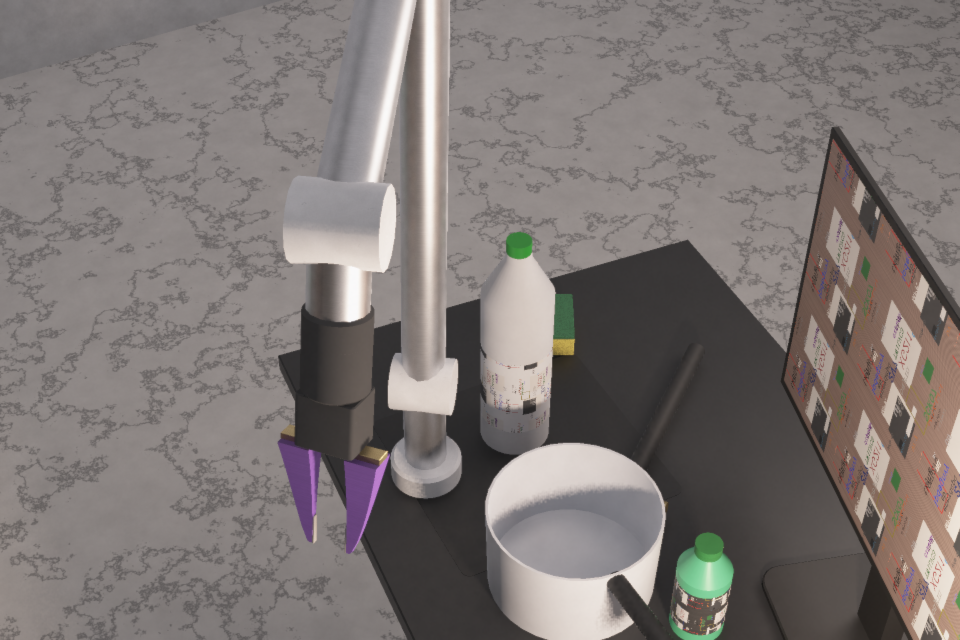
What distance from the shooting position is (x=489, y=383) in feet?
5.627

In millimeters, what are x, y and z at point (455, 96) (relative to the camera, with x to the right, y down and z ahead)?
(-66, -602, 3786)

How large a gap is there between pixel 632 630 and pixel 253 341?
5.415 feet

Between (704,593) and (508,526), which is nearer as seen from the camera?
(704,593)

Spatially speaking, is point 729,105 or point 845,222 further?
point 729,105

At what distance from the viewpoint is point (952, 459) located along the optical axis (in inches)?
50.61

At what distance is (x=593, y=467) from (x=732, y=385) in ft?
1.021

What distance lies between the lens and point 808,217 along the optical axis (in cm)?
339.2

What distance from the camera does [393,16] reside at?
1.136 m

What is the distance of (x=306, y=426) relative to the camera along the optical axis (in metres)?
1.123

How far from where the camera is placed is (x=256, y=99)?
148.58 inches

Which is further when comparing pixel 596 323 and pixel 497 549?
pixel 596 323

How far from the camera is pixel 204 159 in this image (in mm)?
3568

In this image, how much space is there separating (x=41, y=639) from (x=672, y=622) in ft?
4.464

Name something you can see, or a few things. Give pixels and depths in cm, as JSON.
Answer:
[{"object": "bottle", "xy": [516, 350], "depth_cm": 165.9}]

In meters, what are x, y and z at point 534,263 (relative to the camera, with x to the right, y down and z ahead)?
(0.063, -0.065, 1.621)

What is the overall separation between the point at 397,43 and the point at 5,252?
7.870 ft

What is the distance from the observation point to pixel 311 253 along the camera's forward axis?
3.415 feet
